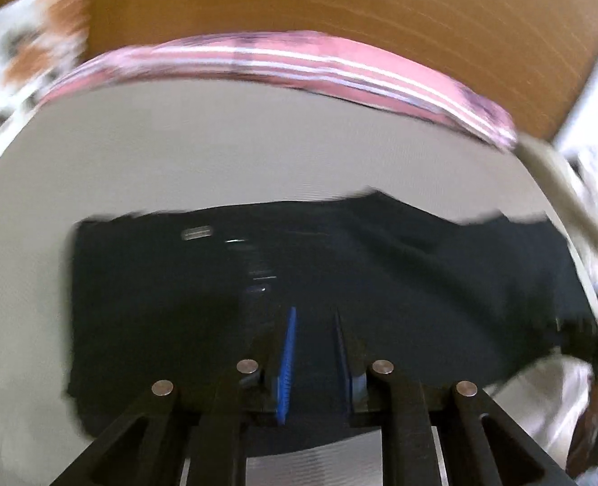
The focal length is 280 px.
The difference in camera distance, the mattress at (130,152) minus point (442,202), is -0.072 m.
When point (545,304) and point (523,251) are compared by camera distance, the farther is point (523,251).
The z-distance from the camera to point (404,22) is 0.445 m.
